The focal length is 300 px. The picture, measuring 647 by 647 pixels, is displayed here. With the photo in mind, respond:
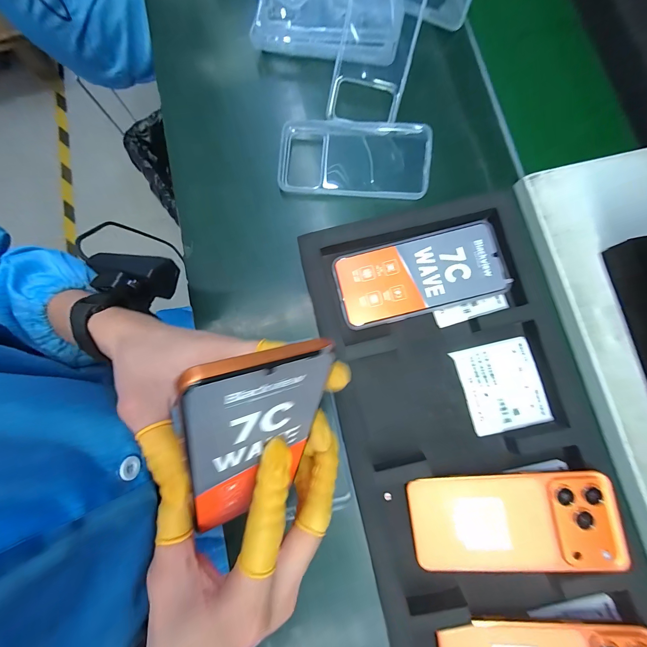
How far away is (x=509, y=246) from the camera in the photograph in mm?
302

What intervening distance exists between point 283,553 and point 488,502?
18.9 cm

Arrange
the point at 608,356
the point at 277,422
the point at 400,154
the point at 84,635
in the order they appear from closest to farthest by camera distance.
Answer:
the point at 277,422, the point at 84,635, the point at 608,356, the point at 400,154

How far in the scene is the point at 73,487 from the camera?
225 millimetres

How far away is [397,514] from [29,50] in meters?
1.96

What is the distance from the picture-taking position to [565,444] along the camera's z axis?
0.856ft

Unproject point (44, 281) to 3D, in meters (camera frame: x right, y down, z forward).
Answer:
(-0.245, -0.037, 0.261)

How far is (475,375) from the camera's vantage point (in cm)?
29.4

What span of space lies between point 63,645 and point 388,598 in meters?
0.23

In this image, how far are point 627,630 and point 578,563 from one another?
0.183 ft

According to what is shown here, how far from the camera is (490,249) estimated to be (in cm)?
29.8

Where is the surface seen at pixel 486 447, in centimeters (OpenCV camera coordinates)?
(15.4, 11.8, 28.1)

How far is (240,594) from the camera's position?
0.507 feet

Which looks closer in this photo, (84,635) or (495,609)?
(84,635)

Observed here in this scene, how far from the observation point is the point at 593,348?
0.931 ft

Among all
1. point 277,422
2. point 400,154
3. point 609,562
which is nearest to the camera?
point 277,422

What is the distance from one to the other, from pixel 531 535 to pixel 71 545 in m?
0.36

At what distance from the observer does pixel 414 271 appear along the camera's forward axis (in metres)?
0.30

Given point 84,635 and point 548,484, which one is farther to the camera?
point 548,484

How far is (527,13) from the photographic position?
361 mm

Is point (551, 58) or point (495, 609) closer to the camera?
point (495, 609)

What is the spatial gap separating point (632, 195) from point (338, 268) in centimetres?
32.6

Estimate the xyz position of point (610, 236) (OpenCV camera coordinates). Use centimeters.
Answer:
(30.5, -9.2, 31.6)
